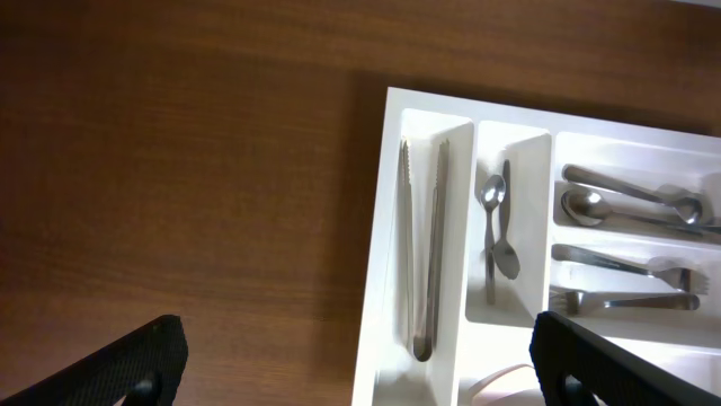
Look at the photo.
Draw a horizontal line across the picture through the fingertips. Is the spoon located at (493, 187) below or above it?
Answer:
above
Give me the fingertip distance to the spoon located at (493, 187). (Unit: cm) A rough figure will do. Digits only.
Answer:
34
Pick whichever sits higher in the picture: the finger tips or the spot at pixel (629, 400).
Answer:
the finger tips
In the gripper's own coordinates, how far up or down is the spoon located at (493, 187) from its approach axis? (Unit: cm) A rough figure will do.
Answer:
down: 9
